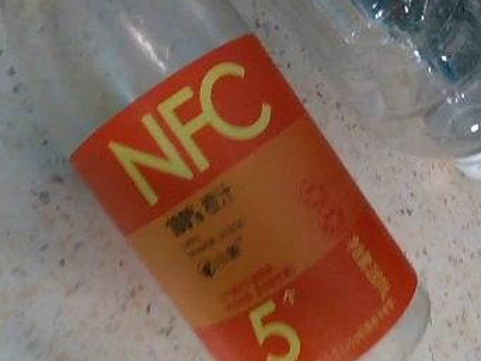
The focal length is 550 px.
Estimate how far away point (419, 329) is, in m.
0.133
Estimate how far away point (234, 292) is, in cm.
12.1
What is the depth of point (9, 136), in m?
0.149
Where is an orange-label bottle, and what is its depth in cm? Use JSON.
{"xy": [229, 193], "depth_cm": 11.8}
